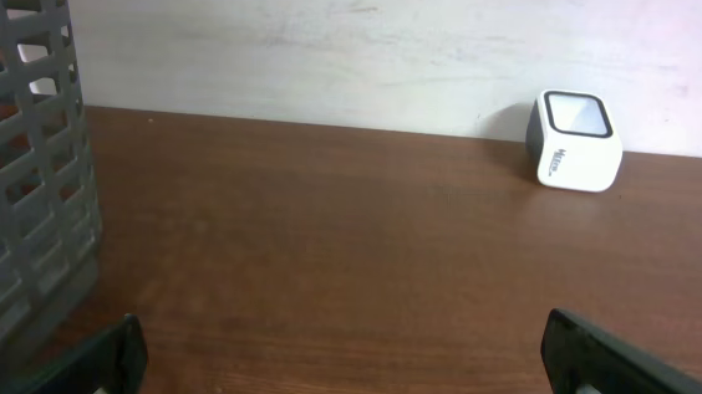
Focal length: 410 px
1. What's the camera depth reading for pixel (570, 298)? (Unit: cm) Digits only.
34.4
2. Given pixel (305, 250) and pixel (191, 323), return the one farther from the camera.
pixel (305, 250)
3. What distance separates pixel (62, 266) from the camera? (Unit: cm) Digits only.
27.5
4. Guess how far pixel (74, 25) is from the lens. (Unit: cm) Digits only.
60.5
